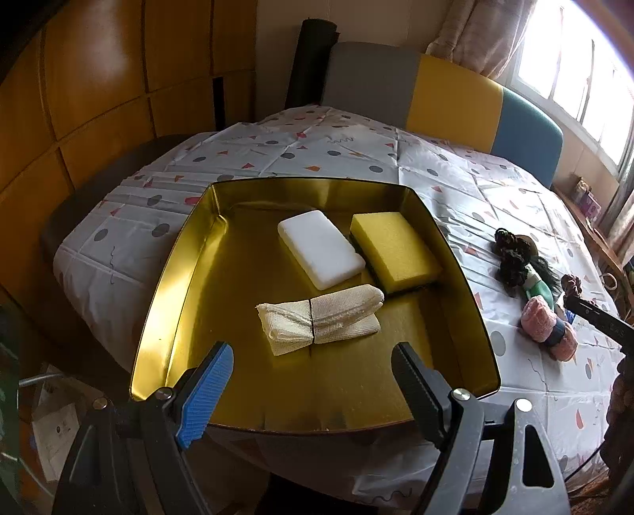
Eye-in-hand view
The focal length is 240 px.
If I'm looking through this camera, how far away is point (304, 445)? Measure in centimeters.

Around 16.1 cm.

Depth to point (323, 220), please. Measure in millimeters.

Point (323, 220) sits about 282 mm away.

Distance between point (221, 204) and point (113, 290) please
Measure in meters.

Approximately 0.190 m.

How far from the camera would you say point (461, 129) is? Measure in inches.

It's about 28.2 in away.

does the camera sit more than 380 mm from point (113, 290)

no

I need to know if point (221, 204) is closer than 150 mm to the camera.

no

